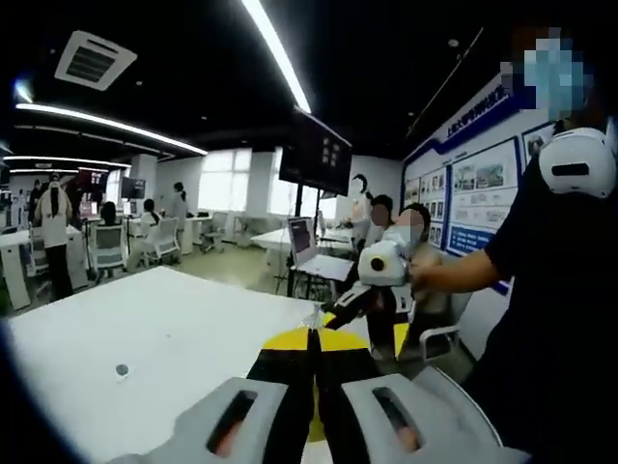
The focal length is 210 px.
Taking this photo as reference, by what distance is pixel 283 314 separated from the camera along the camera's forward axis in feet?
2.356

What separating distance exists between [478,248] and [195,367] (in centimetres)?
208.2

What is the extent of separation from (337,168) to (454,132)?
1962 mm

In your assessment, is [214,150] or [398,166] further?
[214,150]

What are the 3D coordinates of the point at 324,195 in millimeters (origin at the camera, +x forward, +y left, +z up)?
(1944, -118, 349)

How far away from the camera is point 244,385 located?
0.048 meters

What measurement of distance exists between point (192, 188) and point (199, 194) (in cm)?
33.6

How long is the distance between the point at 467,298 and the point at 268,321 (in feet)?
3.470

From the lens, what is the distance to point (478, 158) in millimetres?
1397

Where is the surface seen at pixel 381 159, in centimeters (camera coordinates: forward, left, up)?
(443.8, -164.1, 173.1)

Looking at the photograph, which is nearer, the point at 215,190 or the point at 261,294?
the point at 261,294

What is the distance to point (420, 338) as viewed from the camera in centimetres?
78.8

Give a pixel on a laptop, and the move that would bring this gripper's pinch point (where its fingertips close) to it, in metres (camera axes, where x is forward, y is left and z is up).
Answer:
[302,240], offset (0.949, 0.050, 0.008)

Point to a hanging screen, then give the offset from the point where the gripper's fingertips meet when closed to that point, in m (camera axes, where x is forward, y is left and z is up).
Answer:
[315,155], offset (0.810, -0.015, 0.419)

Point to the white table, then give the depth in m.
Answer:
[164, 329], 0.469 m

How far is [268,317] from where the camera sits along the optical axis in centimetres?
68.4

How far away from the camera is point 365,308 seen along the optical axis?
0.998ft

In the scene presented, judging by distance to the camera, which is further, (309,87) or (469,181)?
(309,87)

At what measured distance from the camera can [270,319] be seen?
0.675 metres

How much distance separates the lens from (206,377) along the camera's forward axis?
342 millimetres
